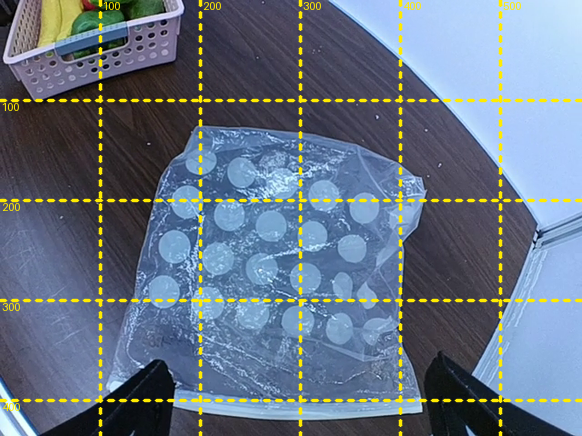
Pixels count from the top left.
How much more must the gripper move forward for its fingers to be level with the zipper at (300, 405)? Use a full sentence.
The fingertips would draw level with the zipper at (300, 405) after a forward move of 88 mm.

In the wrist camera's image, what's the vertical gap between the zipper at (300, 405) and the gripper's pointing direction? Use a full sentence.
In the tool frame, the up-or-down offset from the tool line to the zipper at (300, 405) is 161 mm down.

